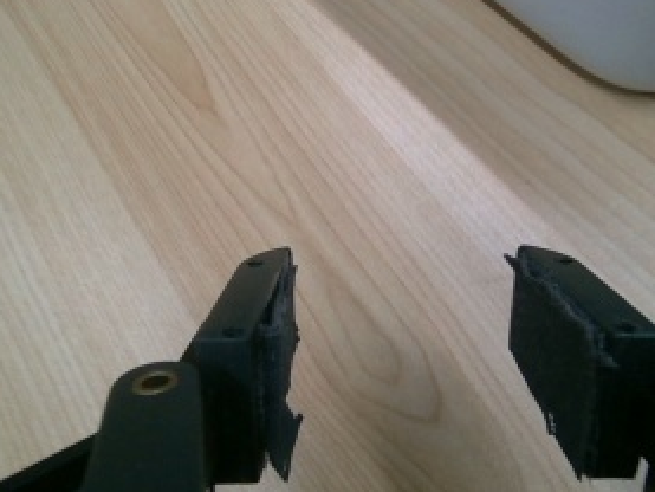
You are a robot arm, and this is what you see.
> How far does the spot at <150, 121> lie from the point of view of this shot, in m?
0.172 metres.
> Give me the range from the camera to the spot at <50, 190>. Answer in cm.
16.6 centimetres.
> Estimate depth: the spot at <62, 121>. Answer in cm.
17.7 centimetres.
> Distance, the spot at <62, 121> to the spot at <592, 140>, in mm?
170 millimetres.
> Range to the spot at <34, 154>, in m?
0.172 metres.
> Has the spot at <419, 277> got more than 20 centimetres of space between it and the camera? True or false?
False.
